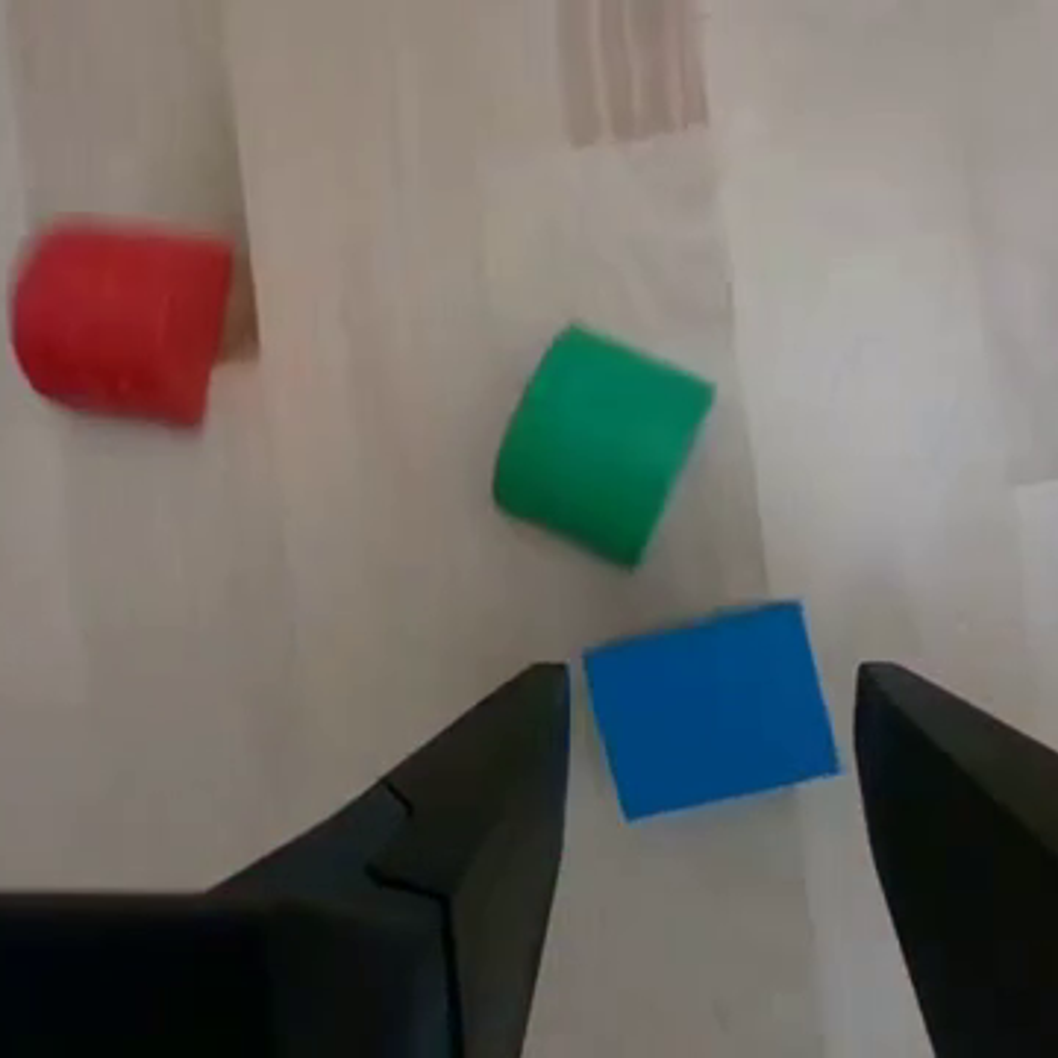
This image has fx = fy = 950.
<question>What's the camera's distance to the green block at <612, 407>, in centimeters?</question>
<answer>16.3cm</answer>
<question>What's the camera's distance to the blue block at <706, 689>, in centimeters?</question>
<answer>15.8cm</answer>
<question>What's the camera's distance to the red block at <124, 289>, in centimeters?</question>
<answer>17.1cm</answer>
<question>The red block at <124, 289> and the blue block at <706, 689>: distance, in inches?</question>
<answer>5.0in</answer>
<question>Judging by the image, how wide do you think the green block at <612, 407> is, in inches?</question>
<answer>1.2in</answer>
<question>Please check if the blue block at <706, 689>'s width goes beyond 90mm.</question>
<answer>no</answer>
